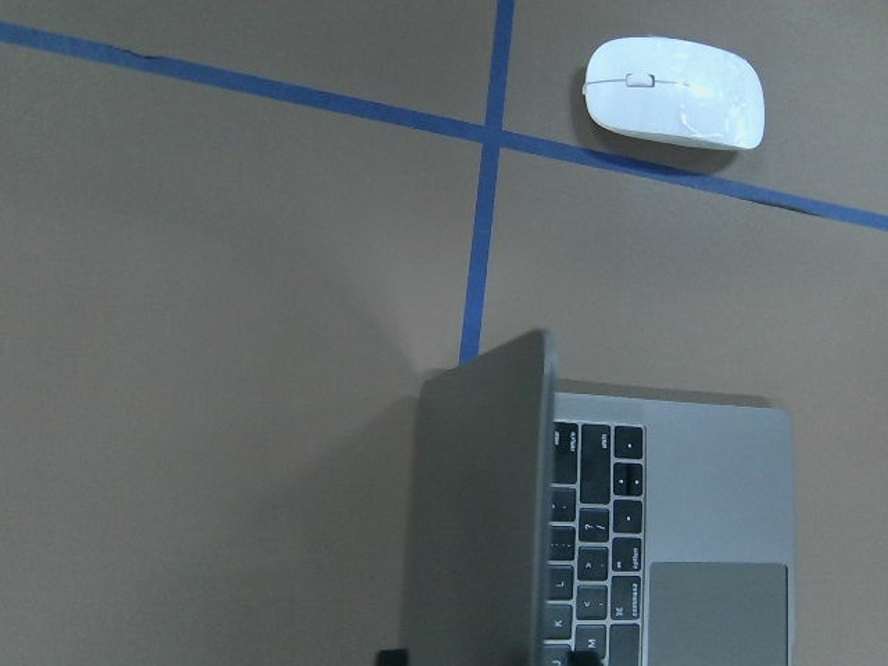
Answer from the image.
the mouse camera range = 35.5 centimetres.
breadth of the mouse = 6.0 centimetres.
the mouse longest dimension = 10.8 centimetres.
